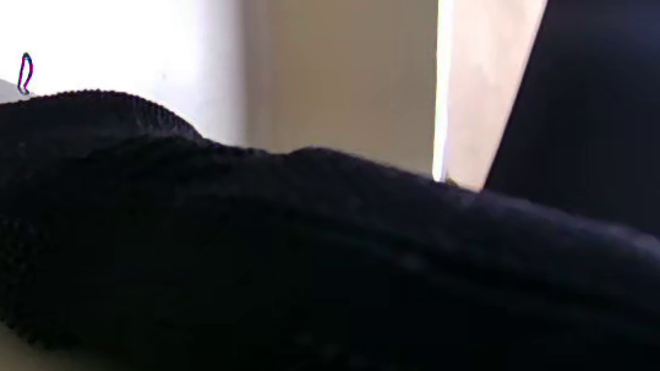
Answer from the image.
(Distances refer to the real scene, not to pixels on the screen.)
direct distance the spot at <490, 34>–the spot at <634, 134> = 1.6 metres
camera range to the spot at <634, 134> = 2.4 metres
range to the spot at <645, 82> = 2.4 metres
the spot at <647, 175> camera distance = 2.3 metres
depth to the spot at <599, 34> = 2.5 metres
the spot at <590, 39> depth from viewpoint = 2.5 metres
depth at the spot at <490, 34> = 0.9 metres
